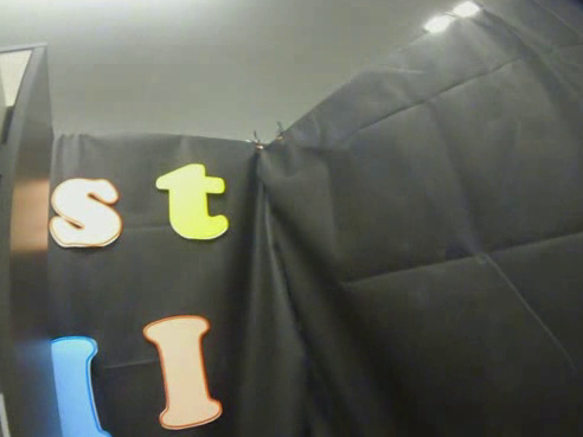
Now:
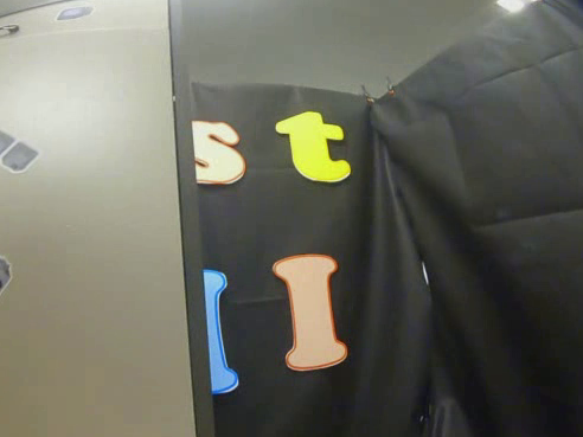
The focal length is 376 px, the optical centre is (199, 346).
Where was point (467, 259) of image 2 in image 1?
[338, 313]
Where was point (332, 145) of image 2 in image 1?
[212, 199]
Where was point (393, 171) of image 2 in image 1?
[273, 223]
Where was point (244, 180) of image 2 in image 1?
[119, 241]
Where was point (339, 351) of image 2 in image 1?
[213, 409]
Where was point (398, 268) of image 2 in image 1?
[274, 325]
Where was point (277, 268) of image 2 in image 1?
[148, 331]
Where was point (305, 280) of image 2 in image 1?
[176, 341]
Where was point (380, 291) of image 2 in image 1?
[254, 347]
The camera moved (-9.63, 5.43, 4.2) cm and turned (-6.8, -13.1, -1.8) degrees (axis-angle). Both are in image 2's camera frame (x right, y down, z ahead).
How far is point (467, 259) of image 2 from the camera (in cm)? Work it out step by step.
In image 1: (338, 313)
Lens distortion: too large to triangulate
Depth ≈ 64.1 cm
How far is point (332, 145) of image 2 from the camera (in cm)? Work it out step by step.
In image 1: (212, 199)
Lens distortion: too large to triangulate
Depth ≈ 86.9 cm
